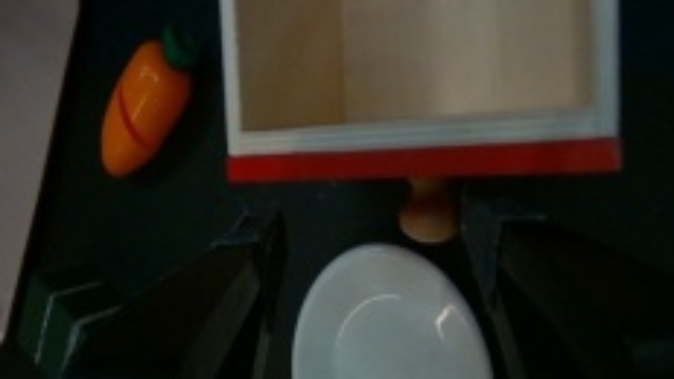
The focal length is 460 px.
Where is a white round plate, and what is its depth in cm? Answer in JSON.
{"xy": [401, 377], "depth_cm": 20.0}
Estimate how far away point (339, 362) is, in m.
0.212
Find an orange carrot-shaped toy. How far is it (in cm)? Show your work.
Pixel: (150, 103)
Edge pixels: (114, 88), (179, 120)
Apparent size = √((179 − 114)² + (120 − 88)²) = 72 px
Actual size ≈ 3.6 cm
Depth = focal length × actual size ÷ apparent size = 460 × 3.6 ÷ 72 = 23.0 cm
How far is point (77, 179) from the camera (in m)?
0.292
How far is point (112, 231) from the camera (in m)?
0.278
